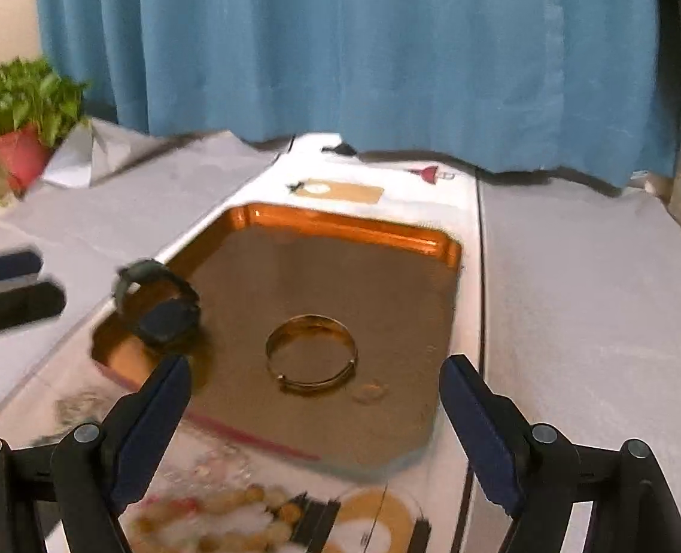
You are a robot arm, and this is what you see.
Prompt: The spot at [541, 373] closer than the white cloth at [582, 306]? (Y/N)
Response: Y

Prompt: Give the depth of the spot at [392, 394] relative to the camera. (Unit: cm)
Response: Roughly 22.2 cm from the viewpoint.

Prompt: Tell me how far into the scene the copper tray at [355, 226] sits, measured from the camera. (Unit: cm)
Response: It's 38.3 cm away.

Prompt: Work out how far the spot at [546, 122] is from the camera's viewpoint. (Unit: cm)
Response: I'd estimate 40.9 cm.

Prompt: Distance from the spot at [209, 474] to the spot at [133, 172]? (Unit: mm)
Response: I get 606 mm.

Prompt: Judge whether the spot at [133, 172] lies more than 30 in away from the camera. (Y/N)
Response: N

